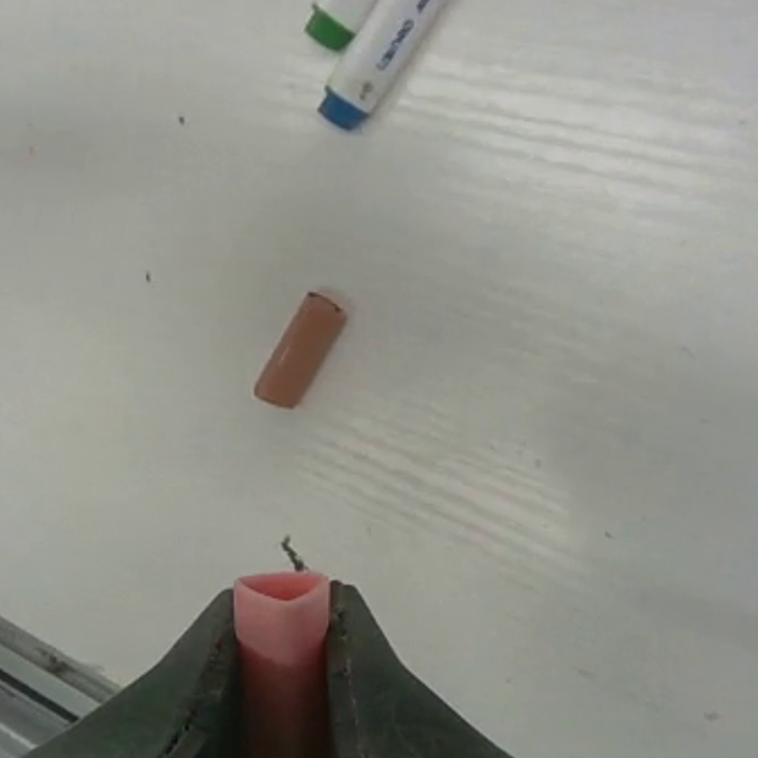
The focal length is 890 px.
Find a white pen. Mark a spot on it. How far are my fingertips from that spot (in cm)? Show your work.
Where the fingertips would meet: at (289, 607), depth ≈ 14.9 cm
White pen: at (403, 14), depth ≈ 20.3 cm
Ahead = object depth - fingertip depth = 20.3 - 14.9 = 5.4 cm
Right of the fingertips ≈ 2.4 cm
Down from the fingertips ≈ -12.9 cm
Straight-line distance = √(ahead² + right² + down²) = √(5.4² + 2.4² + (-12.9)²) = 14.2 cm
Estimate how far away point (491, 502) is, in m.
0.223
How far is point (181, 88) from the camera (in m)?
0.243
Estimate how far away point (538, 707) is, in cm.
22.7
